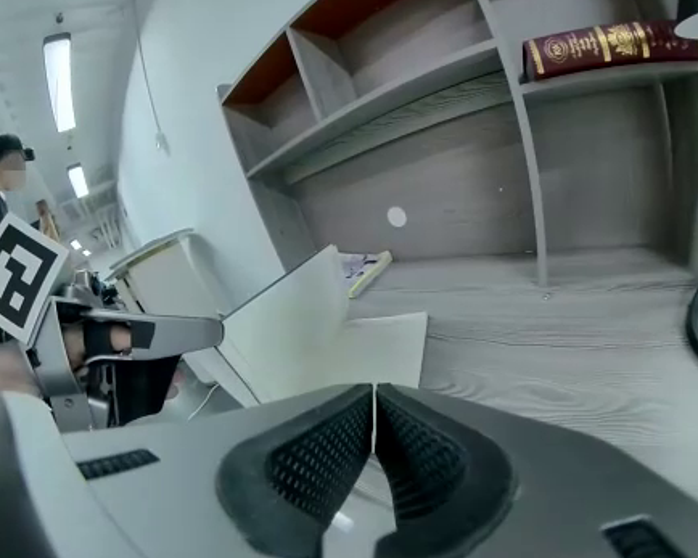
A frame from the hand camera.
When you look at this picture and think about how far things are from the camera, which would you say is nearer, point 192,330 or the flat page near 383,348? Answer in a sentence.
Of point 192,330 and the flat page near 383,348, nearest the camera position is point 192,330.
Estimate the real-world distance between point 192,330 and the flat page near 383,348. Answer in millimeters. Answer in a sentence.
The distance of point 192,330 from the flat page near 383,348 is about 235 millimetres.
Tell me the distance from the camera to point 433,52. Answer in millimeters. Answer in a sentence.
The range from the camera to point 433,52 is 319 millimetres.
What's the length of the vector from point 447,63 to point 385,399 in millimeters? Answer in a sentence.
A string stretched from point 447,63 to point 385,399 would measure 367 millimetres.
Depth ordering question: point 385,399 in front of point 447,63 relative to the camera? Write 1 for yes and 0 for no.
1
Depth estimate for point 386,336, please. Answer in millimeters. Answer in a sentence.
Point 386,336 is at a depth of 347 millimetres.
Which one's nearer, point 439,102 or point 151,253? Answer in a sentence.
Between point 439,102 and point 151,253, the one more in the foreground is point 439,102.
